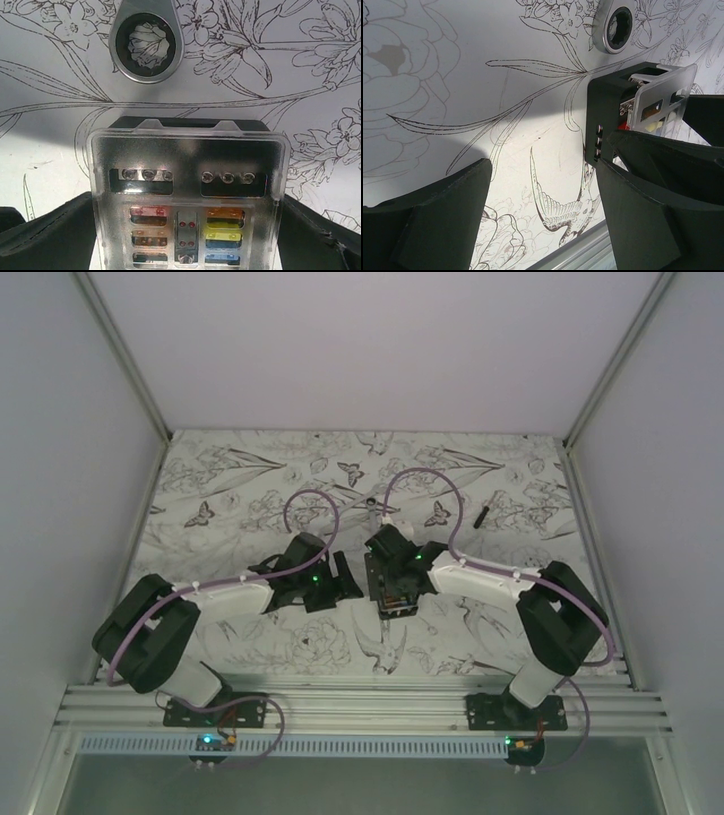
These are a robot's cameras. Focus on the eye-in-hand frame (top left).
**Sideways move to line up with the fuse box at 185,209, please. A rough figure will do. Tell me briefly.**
4 millimetres right.

